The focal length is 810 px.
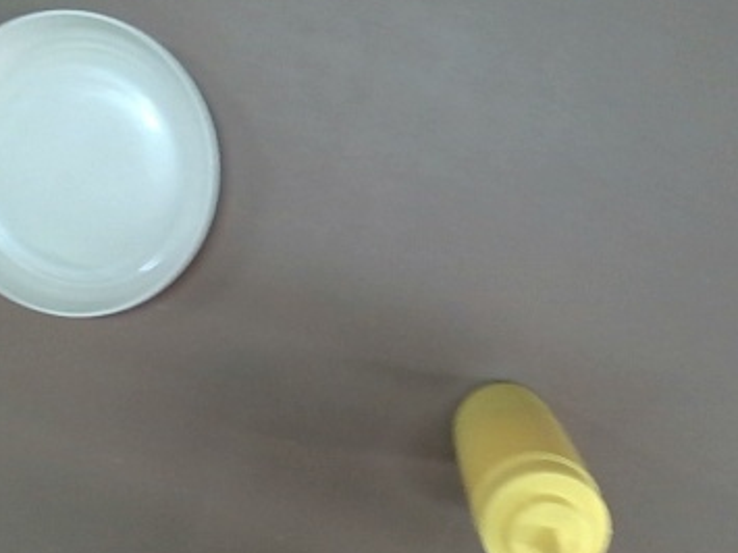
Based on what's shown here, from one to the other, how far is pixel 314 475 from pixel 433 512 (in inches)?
3.48

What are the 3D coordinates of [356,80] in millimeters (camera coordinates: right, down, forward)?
(-10, -126, 531)

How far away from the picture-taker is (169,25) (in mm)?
528

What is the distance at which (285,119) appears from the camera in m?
0.535

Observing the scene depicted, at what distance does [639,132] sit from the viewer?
1.749 feet

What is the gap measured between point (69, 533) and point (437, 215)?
0.360 m

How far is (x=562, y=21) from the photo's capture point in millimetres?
525

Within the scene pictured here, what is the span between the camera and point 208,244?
54.7 cm

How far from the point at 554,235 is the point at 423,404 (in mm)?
142

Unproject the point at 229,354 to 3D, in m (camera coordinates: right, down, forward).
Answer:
(-0.098, 0.055, 0.557)

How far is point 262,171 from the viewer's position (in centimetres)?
54.0

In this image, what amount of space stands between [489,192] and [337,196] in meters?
0.098

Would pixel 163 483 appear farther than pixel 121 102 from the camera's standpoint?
Yes

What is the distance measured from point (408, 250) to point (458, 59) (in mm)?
125

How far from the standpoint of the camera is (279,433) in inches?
22.20

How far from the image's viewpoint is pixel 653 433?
56.0cm

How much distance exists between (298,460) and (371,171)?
0.683ft

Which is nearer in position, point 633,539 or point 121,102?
point 121,102

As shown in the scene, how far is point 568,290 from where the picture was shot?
0.547 metres

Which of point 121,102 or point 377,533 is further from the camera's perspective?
point 377,533

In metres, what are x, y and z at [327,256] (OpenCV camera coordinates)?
(-0.029, -0.013, 0.547)
